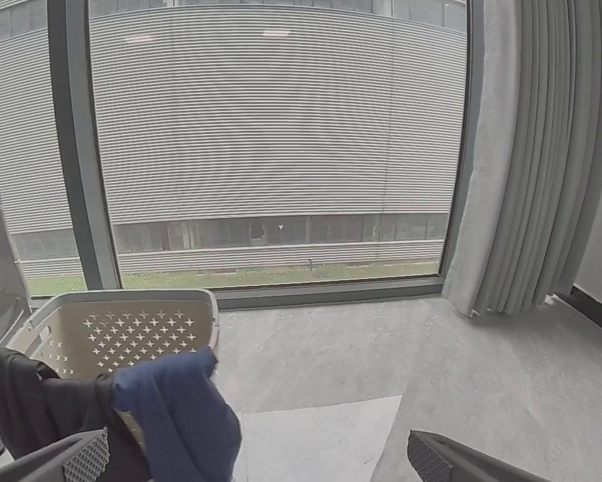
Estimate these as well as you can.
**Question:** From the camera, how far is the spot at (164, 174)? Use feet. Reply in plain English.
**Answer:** In camera coordinates, the spot at (164, 174) has a depth of 3.5 feet.

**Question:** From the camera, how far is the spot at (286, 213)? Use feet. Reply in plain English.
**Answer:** In camera coordinates, the spot at (286, 213) has a depth of 4.0 feet.

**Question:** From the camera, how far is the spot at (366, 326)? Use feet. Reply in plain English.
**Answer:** In camera coordinates, the spot at (366, 326) has a depth of 3.8 feet.

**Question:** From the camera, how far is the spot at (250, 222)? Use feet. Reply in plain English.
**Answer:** In camera coordinates, the spot at (250, 222) has a depth of 4.0 feet.

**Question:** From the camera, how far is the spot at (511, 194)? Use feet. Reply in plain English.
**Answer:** In camera coordinates, the spot at (511, 194) has a depth of 3.5 feet.

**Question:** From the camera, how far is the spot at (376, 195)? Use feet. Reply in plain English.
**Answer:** In camera coordinates, the spot at (376, 195) has a depth of 4.3 feet.

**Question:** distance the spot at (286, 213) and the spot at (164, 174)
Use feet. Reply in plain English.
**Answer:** As the crow flies, the spot at (286, 213) to the spot at (164, 174) is 1.5 feet.

